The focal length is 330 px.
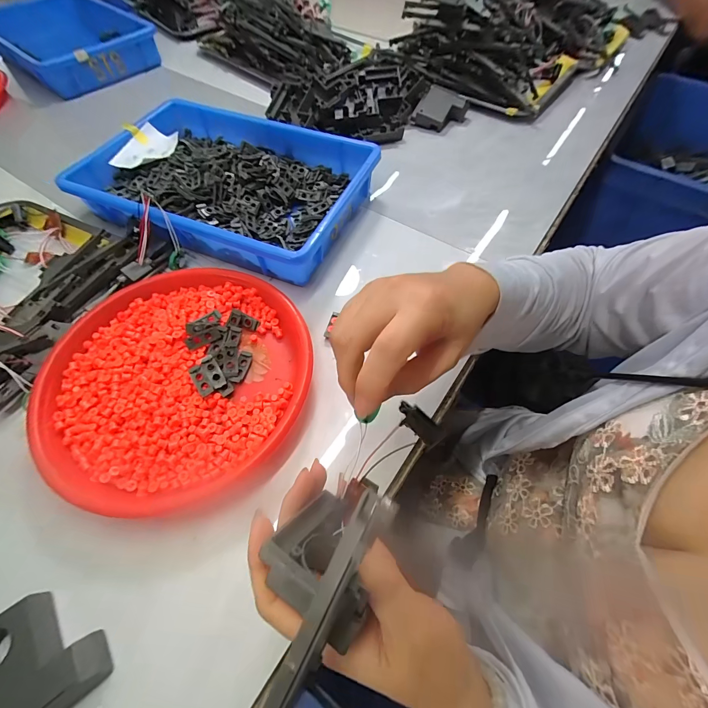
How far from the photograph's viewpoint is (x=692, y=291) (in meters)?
0.23

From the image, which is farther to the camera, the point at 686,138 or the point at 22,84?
the point at 686,138

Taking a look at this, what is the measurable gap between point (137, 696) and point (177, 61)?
1.15 meters

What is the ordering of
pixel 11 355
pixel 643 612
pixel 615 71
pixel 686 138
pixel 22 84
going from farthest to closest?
pixel 686 138 > pixel 22 84 > pixel 615 71 > pixel 11 355 > pixel 643 612

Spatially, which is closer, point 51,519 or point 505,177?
point 51,519

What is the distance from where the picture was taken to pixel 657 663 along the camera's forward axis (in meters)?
0.15

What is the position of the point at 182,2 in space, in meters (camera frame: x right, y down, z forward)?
(-0.415, -0.849, 0.802)

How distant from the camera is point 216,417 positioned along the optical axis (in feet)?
1.05

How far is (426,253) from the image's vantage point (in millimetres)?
459

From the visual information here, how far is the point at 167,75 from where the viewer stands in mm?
726

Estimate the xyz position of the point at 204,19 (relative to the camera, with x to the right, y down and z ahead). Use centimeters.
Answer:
(-39.1, -87.8, 87.2)

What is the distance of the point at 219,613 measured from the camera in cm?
25.7

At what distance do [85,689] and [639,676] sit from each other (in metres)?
0.33

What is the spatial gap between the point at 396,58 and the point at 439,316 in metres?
0.79

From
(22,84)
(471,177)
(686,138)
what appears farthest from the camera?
(686,138)

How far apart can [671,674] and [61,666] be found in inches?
13.68

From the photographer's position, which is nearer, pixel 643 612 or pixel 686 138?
pixel 643 612

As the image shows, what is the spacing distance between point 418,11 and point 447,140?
0.28 m

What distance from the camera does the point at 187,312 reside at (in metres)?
0.38

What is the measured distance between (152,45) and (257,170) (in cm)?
53.7

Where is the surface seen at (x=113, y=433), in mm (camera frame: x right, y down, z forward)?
(-222, 73, 307)

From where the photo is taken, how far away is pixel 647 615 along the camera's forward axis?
0.522 ft

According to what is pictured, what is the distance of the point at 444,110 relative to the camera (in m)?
0.60
